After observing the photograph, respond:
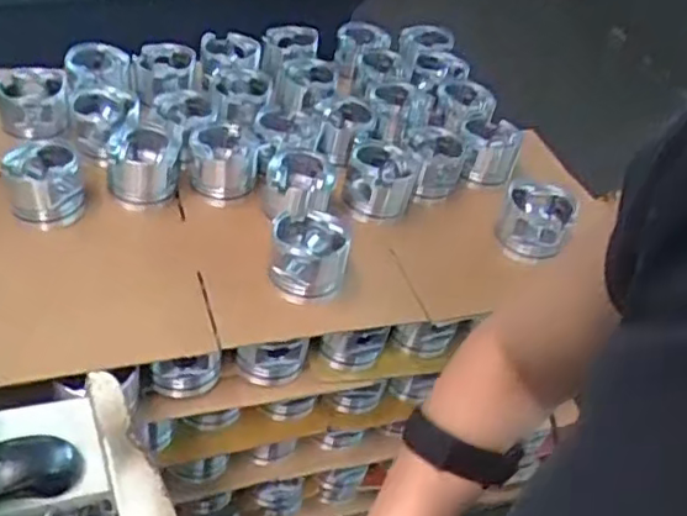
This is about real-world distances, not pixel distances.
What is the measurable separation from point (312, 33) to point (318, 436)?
0.813 meters

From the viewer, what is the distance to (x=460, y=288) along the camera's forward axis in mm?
1371

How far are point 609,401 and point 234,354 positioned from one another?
2.621ft

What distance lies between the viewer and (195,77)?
136.6cm

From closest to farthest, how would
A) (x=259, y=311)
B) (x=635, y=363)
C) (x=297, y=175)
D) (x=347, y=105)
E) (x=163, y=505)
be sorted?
(x=635, y=363)
(x=163, y=505)
(x=259, y=311)
(x=297, y=175)
(x=347, y=105)

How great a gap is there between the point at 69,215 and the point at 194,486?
0.471 meters

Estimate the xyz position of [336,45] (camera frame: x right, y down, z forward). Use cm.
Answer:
(-1.6, -45.9, 159.4)

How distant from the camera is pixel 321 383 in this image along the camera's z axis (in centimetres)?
112.6

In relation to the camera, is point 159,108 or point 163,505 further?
point 159,108

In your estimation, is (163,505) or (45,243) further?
(45,243)

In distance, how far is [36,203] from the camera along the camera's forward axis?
1101 millimetres

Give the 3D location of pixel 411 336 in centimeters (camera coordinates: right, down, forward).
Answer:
(10.4, 12.1, 114.8)

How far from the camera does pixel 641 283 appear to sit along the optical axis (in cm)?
28.4

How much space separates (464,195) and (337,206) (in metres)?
0.242

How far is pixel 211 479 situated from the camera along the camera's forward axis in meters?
1.169

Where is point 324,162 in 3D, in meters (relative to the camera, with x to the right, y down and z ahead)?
(-0.032, -0.164, 1.271)

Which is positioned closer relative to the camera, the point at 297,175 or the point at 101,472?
the point at 101,472

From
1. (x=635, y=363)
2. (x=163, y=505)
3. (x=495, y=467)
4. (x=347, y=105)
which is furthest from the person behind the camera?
(x=347, y=105)

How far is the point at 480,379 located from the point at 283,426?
2.456 feet

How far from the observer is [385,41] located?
1.589m

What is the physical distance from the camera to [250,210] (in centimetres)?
119.7

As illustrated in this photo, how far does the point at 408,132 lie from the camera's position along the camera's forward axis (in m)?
1.382

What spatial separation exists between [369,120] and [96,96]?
49.9cm
